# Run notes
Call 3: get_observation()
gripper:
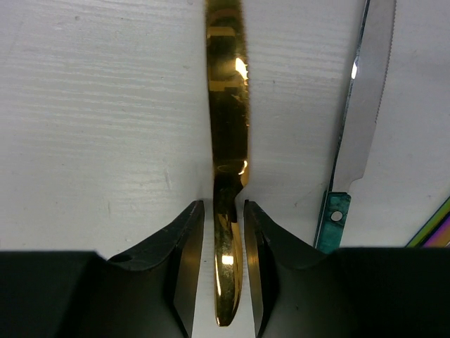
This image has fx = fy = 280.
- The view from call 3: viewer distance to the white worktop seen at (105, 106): 0.129 m
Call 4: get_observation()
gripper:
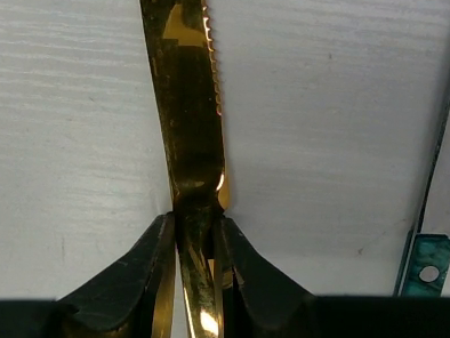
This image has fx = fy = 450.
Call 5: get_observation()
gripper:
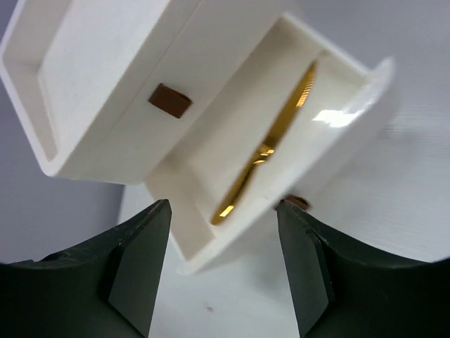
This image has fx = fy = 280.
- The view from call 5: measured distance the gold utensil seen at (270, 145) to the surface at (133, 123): 0.148 m
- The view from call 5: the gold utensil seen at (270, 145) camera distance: 0.311 m
